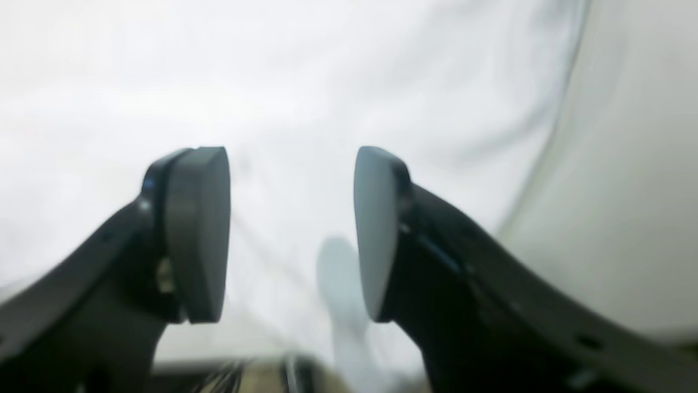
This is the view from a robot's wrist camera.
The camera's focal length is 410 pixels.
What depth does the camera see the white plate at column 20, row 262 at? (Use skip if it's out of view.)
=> skip
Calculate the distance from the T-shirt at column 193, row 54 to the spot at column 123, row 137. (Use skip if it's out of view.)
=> 8 cm.
